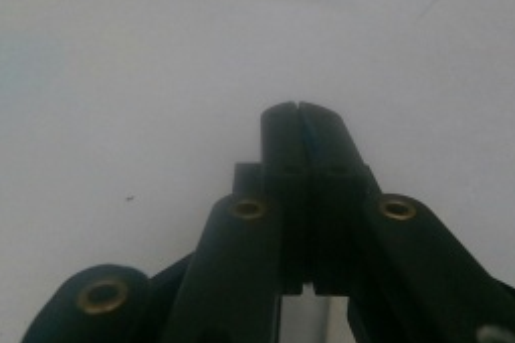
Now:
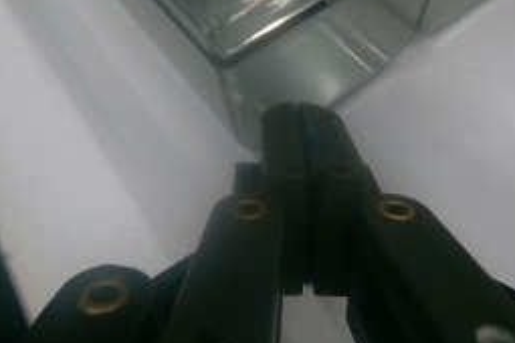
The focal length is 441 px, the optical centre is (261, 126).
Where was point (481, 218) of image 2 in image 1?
[123, 125]
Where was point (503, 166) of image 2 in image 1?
[144, 93]
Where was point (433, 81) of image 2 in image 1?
[107, 56]
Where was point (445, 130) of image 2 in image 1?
[109, 81]
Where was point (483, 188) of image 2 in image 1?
[128, 108]
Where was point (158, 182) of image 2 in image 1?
out of view
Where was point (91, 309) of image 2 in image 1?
on the gripper
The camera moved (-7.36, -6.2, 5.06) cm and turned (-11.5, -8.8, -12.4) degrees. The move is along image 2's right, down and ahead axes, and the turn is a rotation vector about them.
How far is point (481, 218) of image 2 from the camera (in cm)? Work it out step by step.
In image 1: (123, 125)
Lens distortion: small
Without the rotation = (123, 125) rotated by (11.5, 8.8, 12.4) degrees = (204, 15)
Parallax in x = 204 - 481 = -277 px
Pixels from centre = 204 - 261 = -57 px
Depth = (focal length × move right - pixels from centre × move ahead) / parallax = (441 × (-7.36) - (-57) × 5.06) / (-277) = (-3245.76 - (-288.42)) / (-277) = -2957.34 / (-277) = 10.7 cm
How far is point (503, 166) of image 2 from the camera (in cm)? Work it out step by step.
In image 1: (144, 93)
Lens distortion: small
Without the rotation = (144, 93) rotated by (11.5, 8.8, 12.4) degrees = (230, -14)
Parallax in x = 230 - 503 = -273 px
Pixels from centre = 230 - 261 = -31 px
Depth = (focal length × move right - pixels from centre × move ahead) / parallax = (441 × (-7.36) - (-31) × 5.06) / (-273) = (-3245.76 - (-156.86)) / (-273) = -3088.9 / (-273) = 11.3 cm
